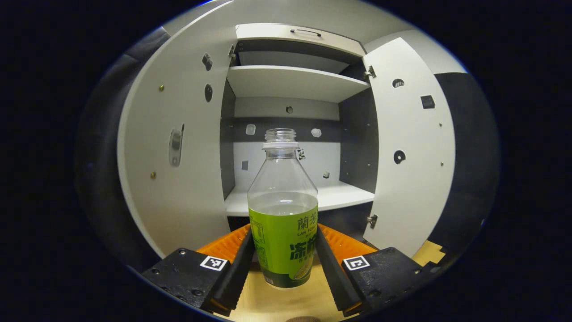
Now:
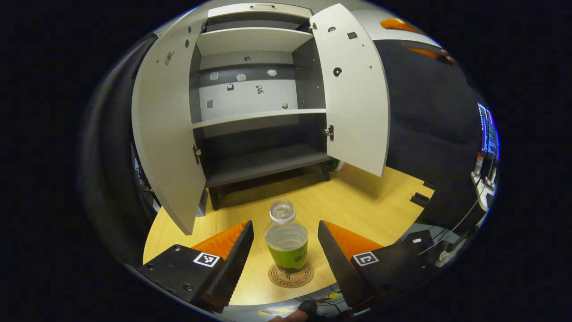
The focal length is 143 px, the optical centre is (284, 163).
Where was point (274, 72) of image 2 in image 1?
[319, 132]
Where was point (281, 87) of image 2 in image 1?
[324, 153]
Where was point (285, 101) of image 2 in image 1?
[327, 170]
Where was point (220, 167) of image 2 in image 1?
hidden
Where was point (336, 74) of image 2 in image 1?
[397, 160]
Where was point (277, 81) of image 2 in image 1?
[321, 144]
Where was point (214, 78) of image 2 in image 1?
[251, 133]
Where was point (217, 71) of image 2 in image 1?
[254, 123]
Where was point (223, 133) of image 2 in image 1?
hidden
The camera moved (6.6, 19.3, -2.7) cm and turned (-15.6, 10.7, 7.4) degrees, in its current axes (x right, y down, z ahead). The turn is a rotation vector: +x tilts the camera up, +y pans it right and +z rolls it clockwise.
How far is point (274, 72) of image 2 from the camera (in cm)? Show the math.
In image 1: (319, 132)
Lens distortion: too large to triangulate
Depth by eye: about 58.7 cm
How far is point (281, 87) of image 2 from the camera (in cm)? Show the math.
In image 1: (324, 153)
Lens distortion: too large to triangulate
Depth by eye: about 62.9 cm
